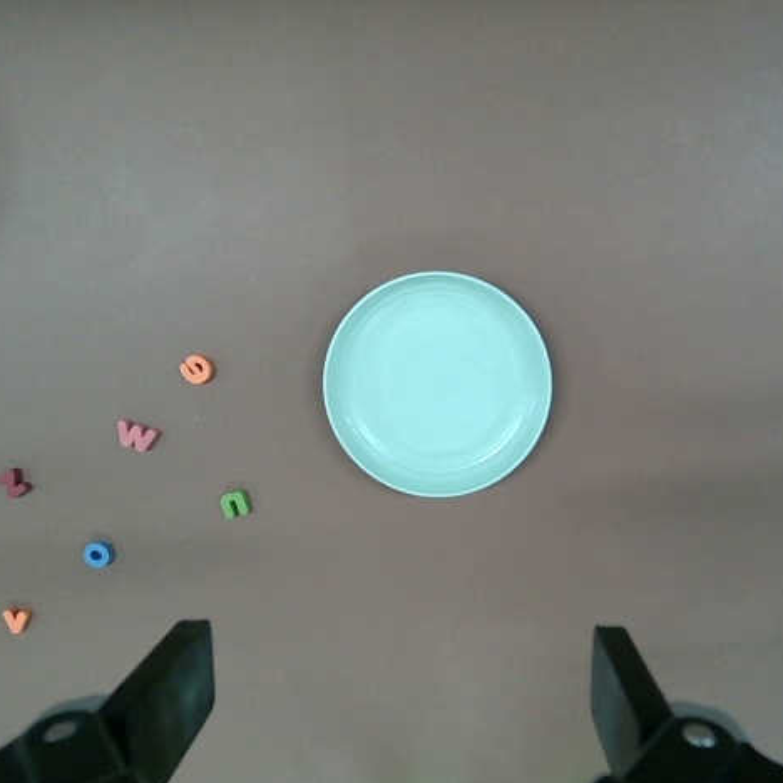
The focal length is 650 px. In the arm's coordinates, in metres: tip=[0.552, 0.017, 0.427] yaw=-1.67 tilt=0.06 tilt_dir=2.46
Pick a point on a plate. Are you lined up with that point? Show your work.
Plate: pixel (437, 367)
Where the gripper would land: (450, 391)
Offset right in the picture ≈ -0.011 m
Offset up in the picture ≈ 0.022 m
Picture right, in the arm's axes = (cos(yaw), sin(yaw)) = (cos(-1.67), sin(-1.67)) = (-0.099, -0.995)
Picture up, in the arm's axes = (-sin(yaw), cos(yaw)) = (0.995, -0.099)
Move = offset right * picture right + offset up * picture up = -0.011 * (-0.099, -0.995) + 0.022 * (0.995, -0.099) = (0.023, 0.009) m
New position = tip + move = (0.552, 0.017) + (0.023, 0.009) = (0.575, 0.026) m
Distance to move = sqrt(0.023^2 + 0.009^2) = 0.025 m
Lined up (within 0.02 m)? 0.025 >= 0.02, so no
